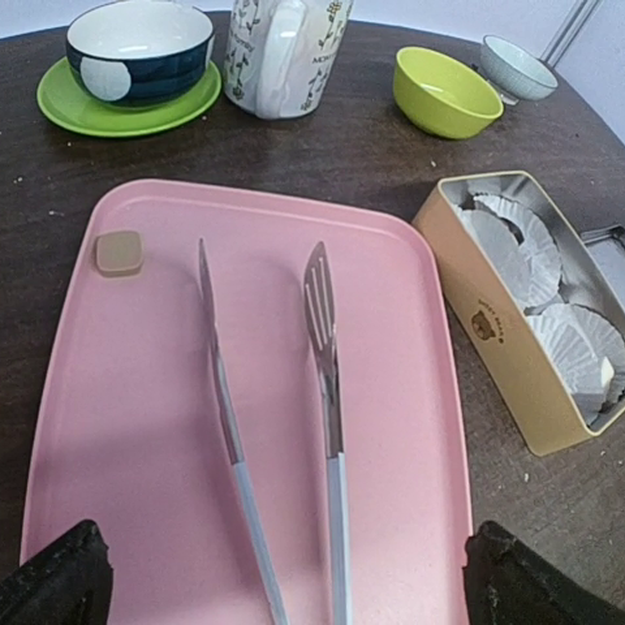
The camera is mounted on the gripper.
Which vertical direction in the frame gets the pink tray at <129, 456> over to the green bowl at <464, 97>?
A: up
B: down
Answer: A: up
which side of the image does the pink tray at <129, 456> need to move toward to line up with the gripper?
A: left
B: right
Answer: B: right
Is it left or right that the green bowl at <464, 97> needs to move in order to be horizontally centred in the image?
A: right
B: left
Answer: B: left
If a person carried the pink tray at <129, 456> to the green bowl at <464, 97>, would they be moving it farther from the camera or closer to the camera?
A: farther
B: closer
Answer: A: farther
